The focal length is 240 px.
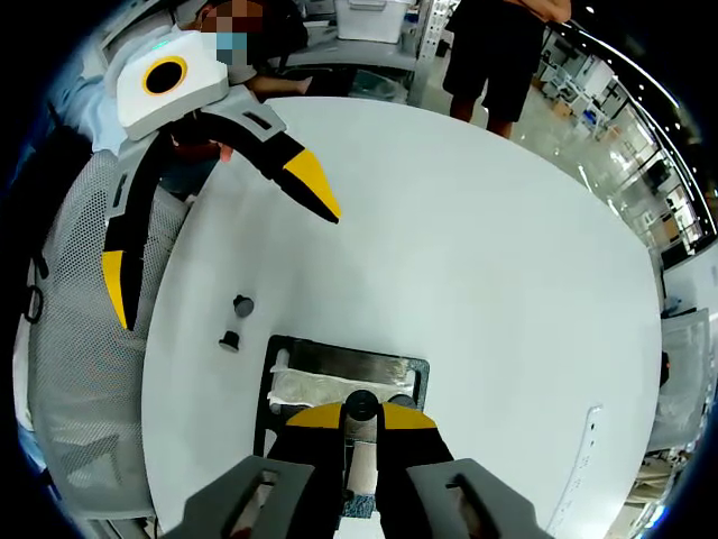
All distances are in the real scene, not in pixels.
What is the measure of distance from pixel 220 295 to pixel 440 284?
212 millimetres

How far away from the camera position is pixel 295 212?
0.23 meters

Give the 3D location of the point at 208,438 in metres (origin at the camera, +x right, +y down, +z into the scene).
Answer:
(-0.149, 0.148, 0.157)

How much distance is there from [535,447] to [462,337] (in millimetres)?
183

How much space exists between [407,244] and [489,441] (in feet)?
0.73

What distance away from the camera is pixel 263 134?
0.11 m

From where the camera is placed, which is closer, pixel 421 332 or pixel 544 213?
pixel 421 332

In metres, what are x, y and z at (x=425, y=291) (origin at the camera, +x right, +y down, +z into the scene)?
(0.059, 0.006, 0.215)

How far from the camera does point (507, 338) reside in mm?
208

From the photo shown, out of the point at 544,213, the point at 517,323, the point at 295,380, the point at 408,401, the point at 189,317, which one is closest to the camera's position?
the point at 408,401

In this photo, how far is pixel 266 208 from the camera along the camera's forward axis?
23.0cm

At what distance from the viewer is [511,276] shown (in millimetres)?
228

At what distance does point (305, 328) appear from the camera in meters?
0.20

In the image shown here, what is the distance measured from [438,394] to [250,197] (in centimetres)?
28.0

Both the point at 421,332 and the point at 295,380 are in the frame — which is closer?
the point at 295,380

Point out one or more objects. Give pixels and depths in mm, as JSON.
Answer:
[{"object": "padding", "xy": [320, 389], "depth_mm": 139}, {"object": "dark rubber stopper", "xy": [361, 407], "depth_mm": 106}]

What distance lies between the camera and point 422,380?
18.5cm

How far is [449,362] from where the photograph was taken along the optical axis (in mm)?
198
